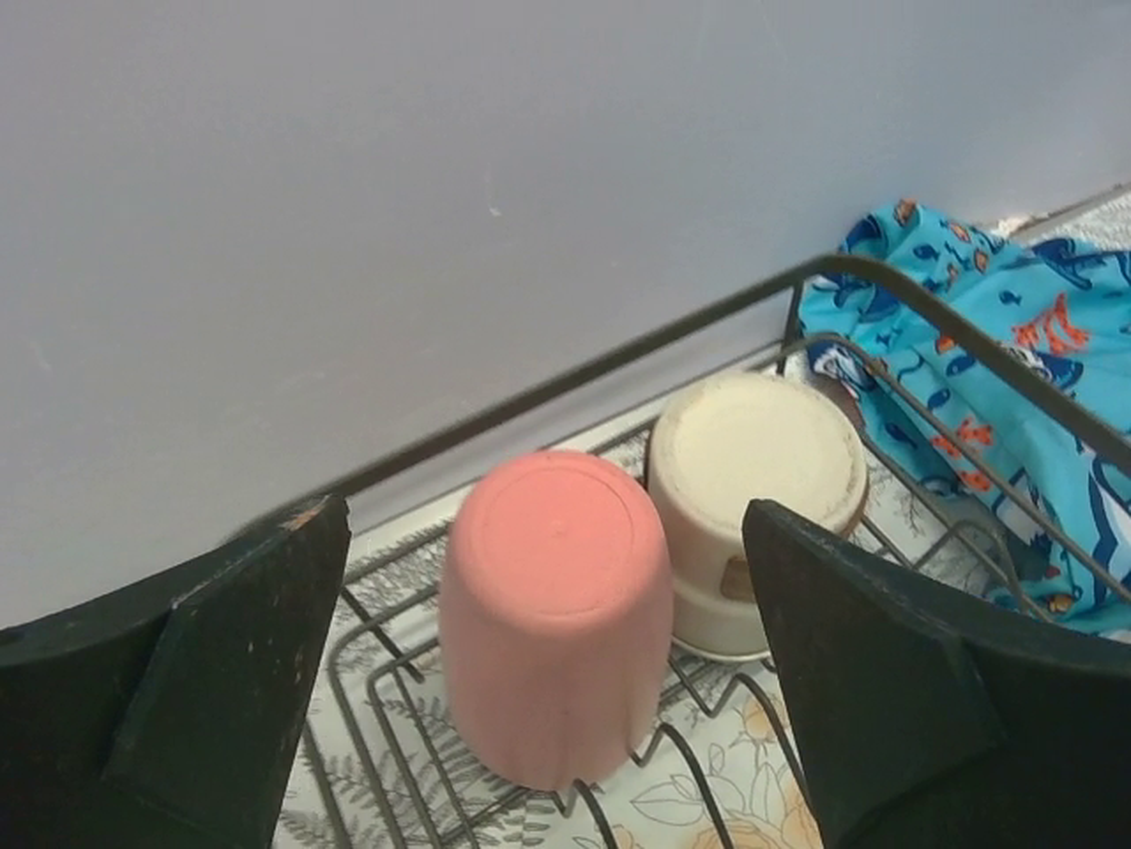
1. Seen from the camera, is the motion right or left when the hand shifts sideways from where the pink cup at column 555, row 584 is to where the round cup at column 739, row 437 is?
right
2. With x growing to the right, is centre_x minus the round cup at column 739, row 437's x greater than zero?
no
